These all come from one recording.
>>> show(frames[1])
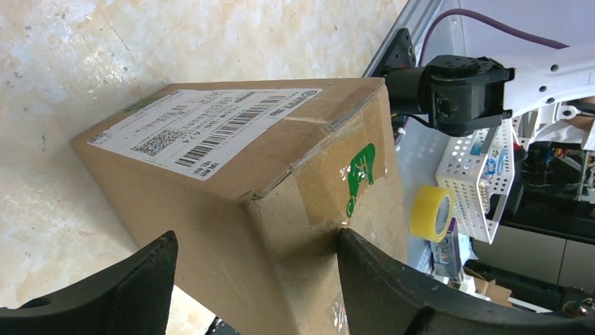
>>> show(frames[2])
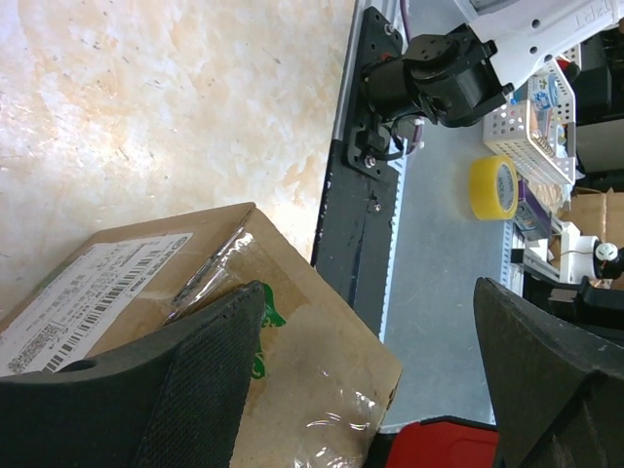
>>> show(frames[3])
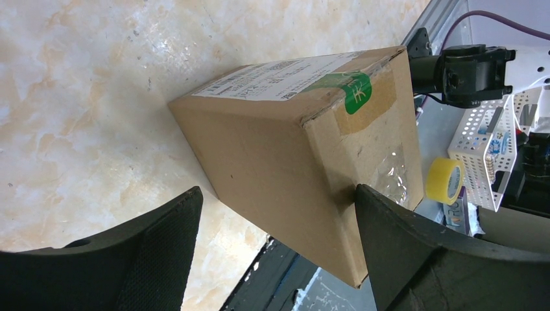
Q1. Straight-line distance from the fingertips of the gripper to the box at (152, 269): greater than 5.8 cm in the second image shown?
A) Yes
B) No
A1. A

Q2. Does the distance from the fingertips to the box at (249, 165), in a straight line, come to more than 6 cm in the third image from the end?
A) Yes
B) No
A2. B

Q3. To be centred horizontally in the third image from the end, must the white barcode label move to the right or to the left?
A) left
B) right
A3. B

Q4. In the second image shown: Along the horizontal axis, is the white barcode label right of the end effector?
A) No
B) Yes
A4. A

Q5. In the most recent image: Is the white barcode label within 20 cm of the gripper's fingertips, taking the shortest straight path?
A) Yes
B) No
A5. A

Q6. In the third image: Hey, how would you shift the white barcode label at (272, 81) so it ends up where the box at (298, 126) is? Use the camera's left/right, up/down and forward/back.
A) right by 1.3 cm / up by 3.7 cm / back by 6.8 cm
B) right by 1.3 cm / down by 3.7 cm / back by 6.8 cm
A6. B

